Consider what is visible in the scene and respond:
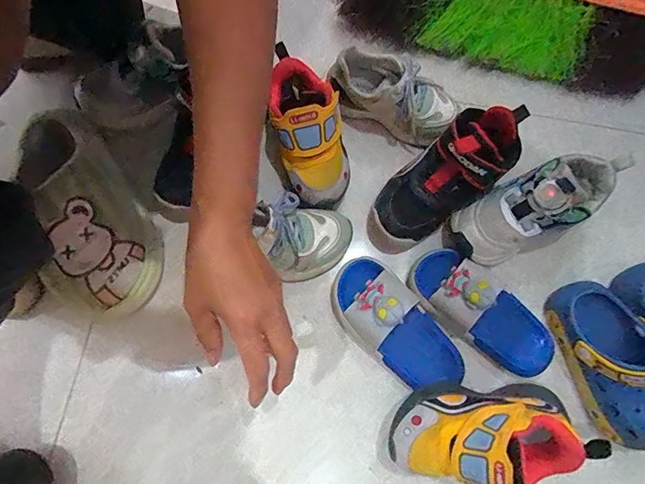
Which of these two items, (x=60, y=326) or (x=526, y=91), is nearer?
(x=60, y=326)

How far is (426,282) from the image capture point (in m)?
0.465

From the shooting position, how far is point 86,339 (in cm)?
45.6

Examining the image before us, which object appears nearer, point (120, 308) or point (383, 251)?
point (120, 308)

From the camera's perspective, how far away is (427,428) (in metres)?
0.394

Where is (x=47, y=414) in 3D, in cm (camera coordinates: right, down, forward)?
(-30.1, 18.9, 44.2)

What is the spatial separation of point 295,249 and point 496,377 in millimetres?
267

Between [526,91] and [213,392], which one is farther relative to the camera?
[526,91]

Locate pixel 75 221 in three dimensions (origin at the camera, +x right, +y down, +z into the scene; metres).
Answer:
(-0.256, -0.022, 0.420)

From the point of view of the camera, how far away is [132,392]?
0.456 meters

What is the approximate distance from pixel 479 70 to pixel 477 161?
205 millimetres

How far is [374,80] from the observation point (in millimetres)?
528

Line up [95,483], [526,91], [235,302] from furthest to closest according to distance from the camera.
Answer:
[526,91] → [95,483] → [235,302]

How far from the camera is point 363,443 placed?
1.462ft

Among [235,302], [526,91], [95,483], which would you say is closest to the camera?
[235,302]

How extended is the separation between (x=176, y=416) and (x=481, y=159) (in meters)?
0.423

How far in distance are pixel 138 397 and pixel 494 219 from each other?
17.51 inches

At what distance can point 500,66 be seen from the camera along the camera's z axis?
0.542 meters

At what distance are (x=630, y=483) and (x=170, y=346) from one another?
0.506 metres

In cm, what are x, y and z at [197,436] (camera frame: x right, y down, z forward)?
(-13.7, 21.3, 44.7)

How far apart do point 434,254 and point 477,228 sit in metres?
0.053

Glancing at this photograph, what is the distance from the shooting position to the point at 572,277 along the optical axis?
0.488m

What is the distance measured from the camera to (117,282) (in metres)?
0.430
